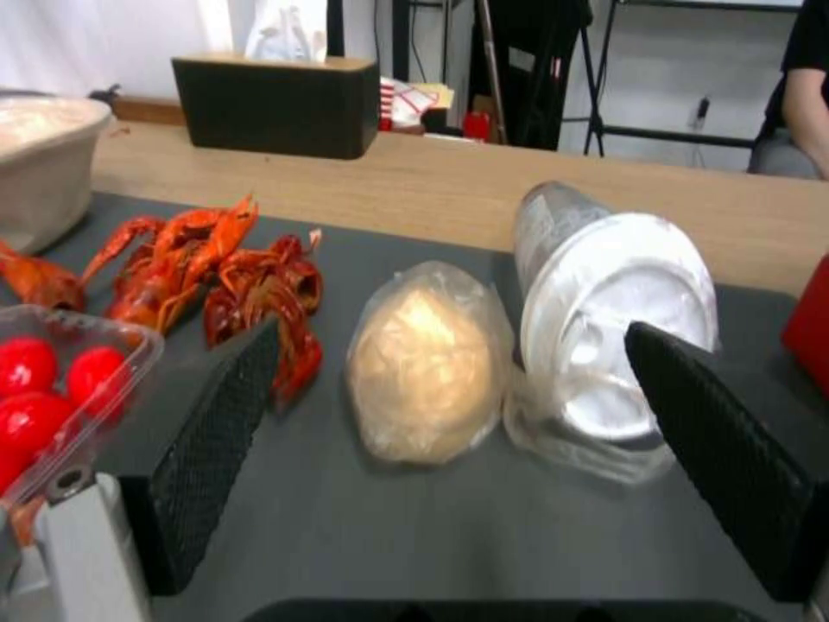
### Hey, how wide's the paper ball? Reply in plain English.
That'd be about 9.1 cm.

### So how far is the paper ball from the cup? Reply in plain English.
About 8.2 cm.

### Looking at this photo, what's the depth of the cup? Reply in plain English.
Approximately 18.3 cm.

